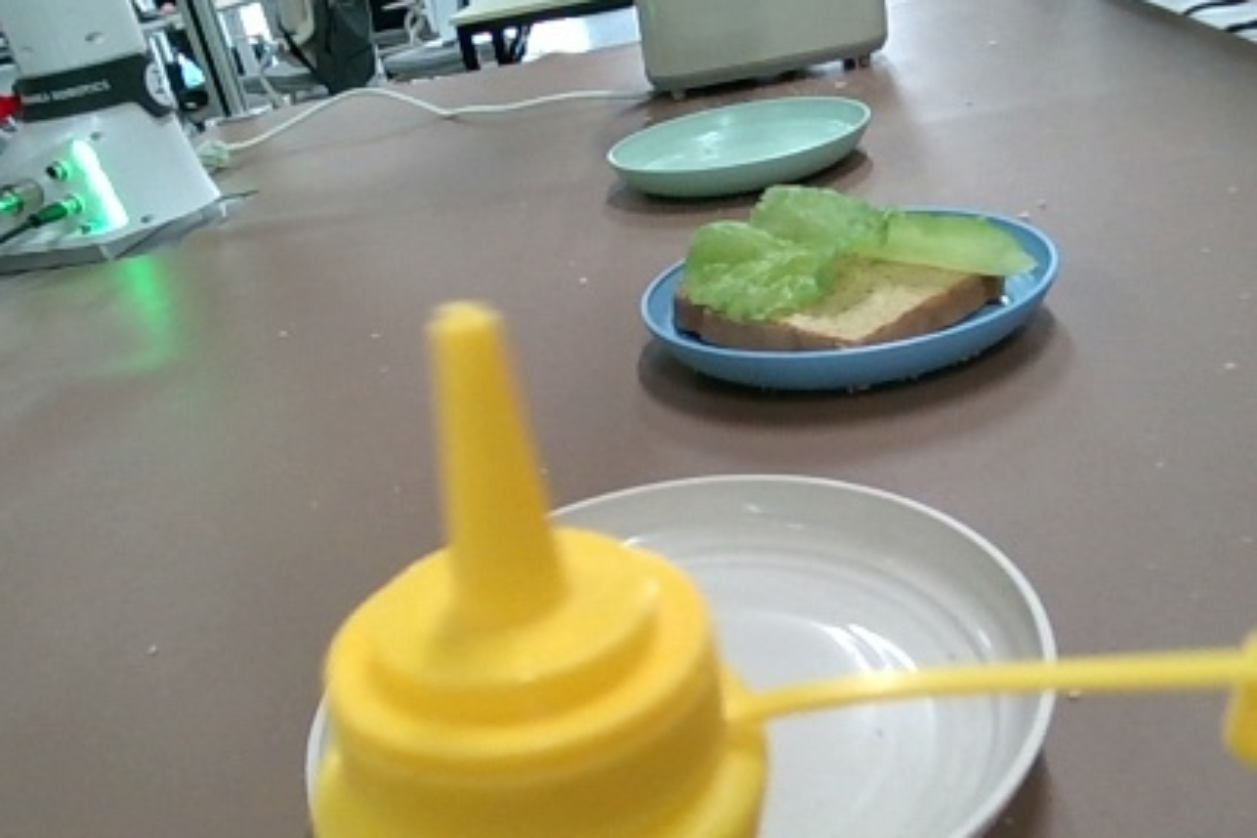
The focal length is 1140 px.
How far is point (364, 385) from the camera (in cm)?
60.7
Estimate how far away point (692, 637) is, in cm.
9.8
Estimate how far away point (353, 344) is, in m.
0.67
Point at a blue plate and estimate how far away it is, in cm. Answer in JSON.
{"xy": [898, 361], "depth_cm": 46.7}
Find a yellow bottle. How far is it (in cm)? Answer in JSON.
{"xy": [540, 789], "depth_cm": 9.0}
